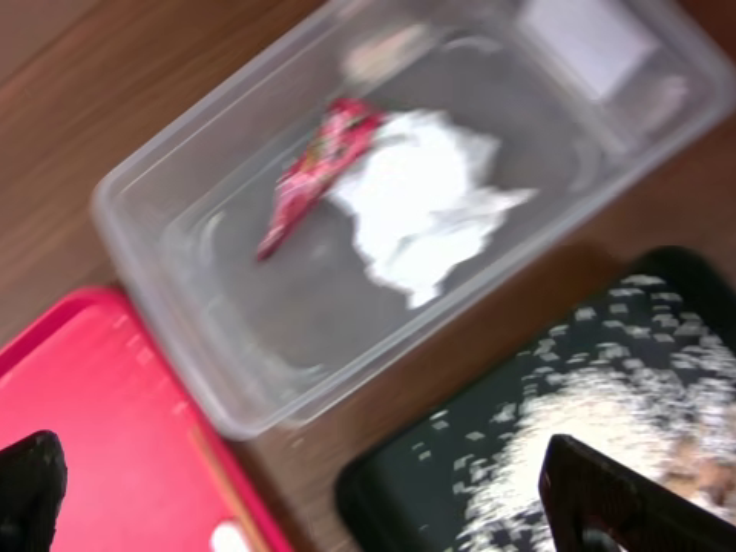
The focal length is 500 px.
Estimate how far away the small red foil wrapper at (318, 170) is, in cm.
35.8
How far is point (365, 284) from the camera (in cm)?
36.5
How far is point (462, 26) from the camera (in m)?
0.39
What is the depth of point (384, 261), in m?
0.34
